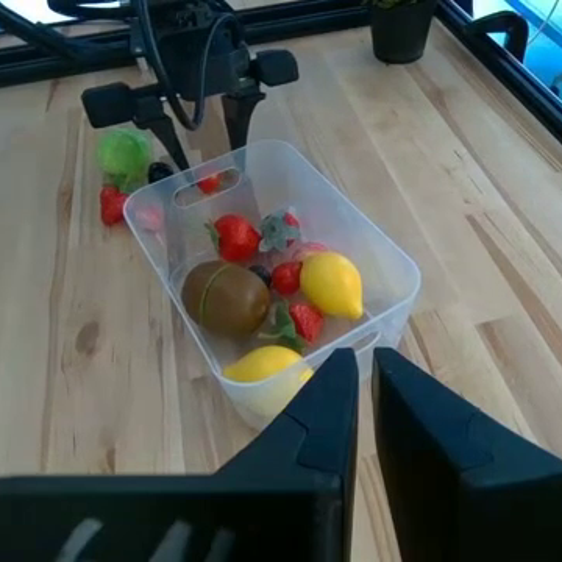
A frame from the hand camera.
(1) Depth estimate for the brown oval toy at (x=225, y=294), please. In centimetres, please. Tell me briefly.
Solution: The z-distance from the camera to the brown oval toy at (x=225, y=294) is 35.5 centimetres.
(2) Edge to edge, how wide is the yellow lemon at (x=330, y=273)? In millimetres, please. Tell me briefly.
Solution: Measured across, the yellow lemon at (x=330, y=273) comes to 41 millimetres.
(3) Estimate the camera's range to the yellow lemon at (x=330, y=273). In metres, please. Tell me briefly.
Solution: The camera sees the yellow lemon at (x=330, y=273) at a depth of 0.331 metres.
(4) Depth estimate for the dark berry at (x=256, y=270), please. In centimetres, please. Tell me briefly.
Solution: The depth of the dark berry at (x=256, y=270) is 38.7 centimetres.
